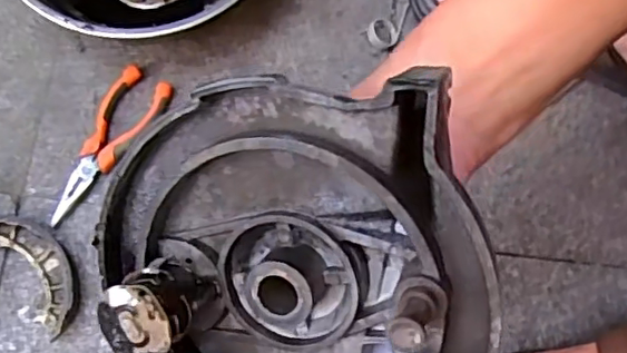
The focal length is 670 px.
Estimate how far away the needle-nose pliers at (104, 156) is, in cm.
58.0
